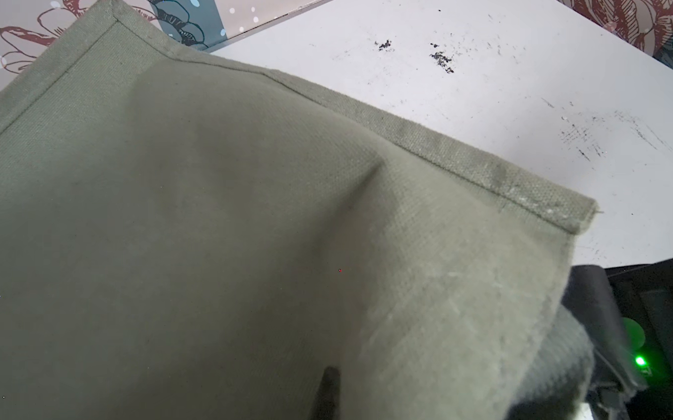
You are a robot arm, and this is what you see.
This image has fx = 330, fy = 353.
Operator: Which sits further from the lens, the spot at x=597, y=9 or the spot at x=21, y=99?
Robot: The spot at x=597, y=9 is further away.
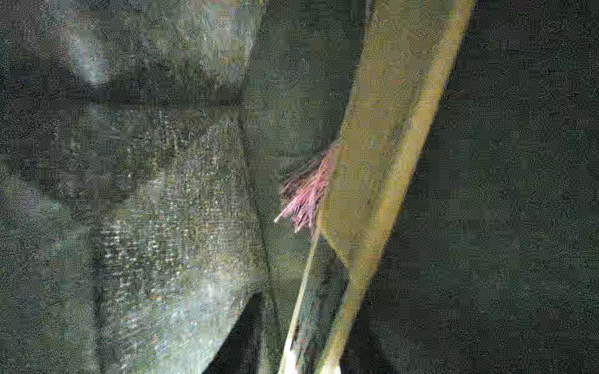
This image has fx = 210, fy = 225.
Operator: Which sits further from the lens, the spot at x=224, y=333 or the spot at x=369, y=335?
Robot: The spot at x=224, y=333 is further away.
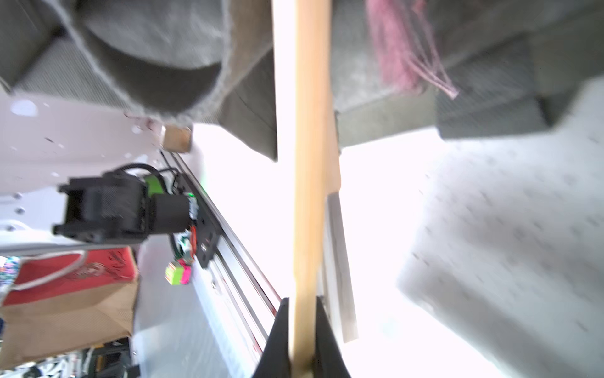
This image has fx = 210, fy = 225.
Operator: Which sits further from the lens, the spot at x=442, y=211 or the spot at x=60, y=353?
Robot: The spot at x=60, y=353 is further away.
